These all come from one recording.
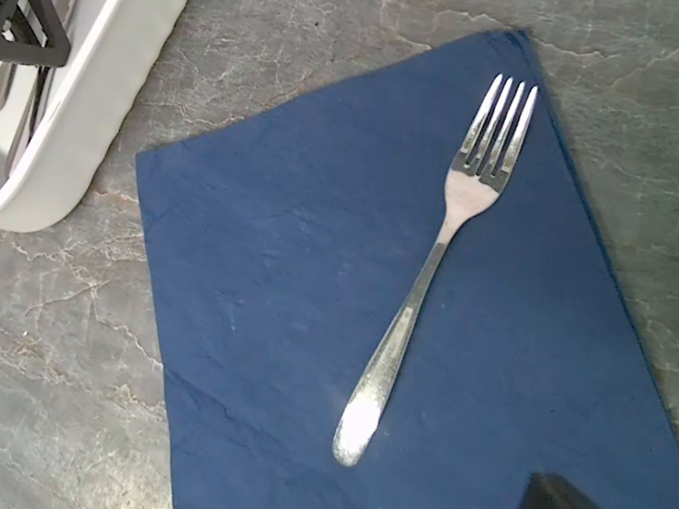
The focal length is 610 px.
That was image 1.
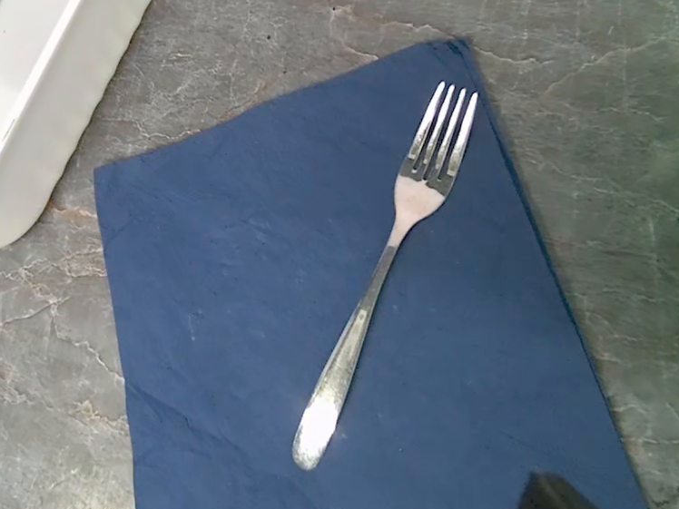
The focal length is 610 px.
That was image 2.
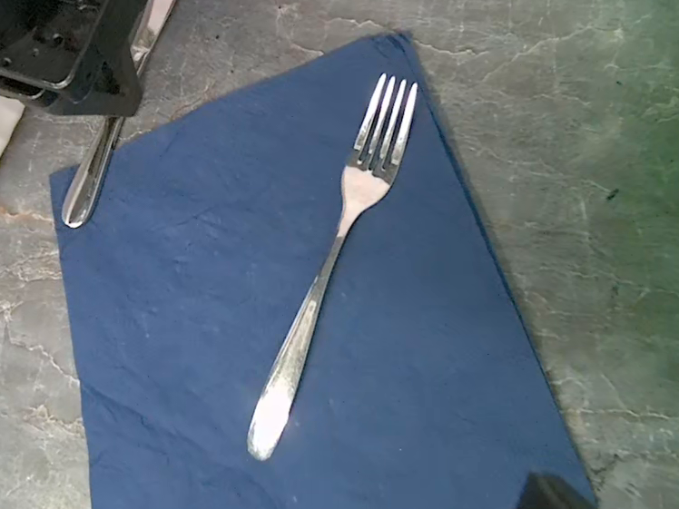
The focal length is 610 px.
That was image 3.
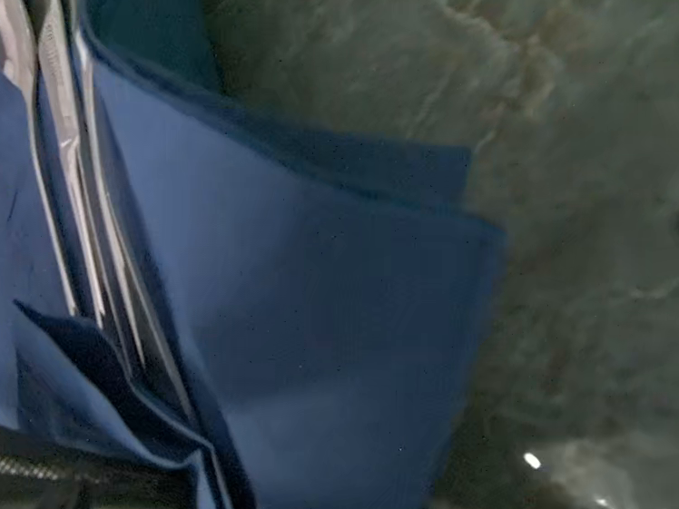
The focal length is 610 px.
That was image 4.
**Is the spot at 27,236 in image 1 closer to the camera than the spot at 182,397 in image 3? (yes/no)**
no

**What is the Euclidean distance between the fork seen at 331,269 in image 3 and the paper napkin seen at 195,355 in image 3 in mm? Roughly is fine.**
72 millimeters

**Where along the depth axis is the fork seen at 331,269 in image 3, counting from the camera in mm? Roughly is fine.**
280 millimeters

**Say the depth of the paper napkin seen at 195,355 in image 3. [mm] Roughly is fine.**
282 millimeters

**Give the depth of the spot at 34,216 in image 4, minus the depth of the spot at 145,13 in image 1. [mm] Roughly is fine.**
-114 millimeters

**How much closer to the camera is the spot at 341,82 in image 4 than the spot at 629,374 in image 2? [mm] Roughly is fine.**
159 millimeters

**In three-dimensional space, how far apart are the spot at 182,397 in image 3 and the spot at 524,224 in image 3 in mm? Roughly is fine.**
164 millimeters

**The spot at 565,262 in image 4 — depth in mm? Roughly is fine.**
91 millimeters

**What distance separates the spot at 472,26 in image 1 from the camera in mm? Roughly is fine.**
292 millimeters

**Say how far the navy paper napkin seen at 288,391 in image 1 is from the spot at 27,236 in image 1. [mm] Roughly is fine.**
173 millimeters

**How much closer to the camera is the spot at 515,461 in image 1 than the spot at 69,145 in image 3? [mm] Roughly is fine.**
52 millimeters

